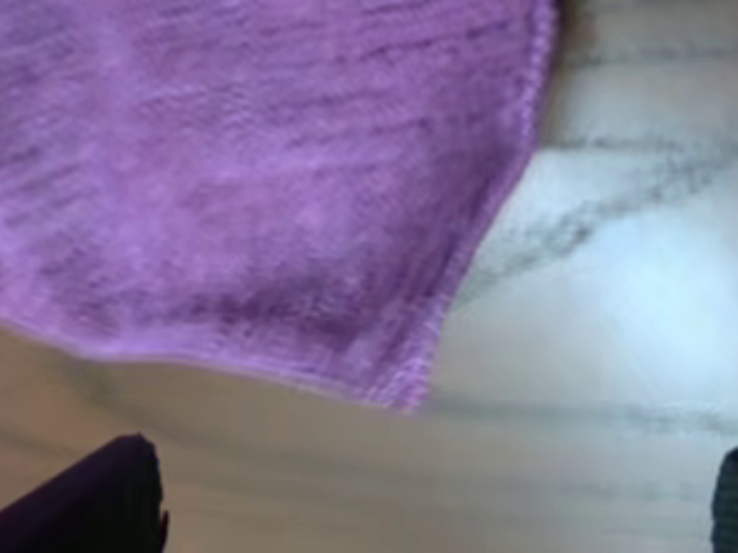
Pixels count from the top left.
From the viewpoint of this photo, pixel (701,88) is 5.0 inches away.
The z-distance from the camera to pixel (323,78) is 6.0 inches.
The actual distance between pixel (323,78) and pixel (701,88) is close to 2.7 inches.
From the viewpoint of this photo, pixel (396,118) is 5.9 inches away.
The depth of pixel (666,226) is 5.6 inches.
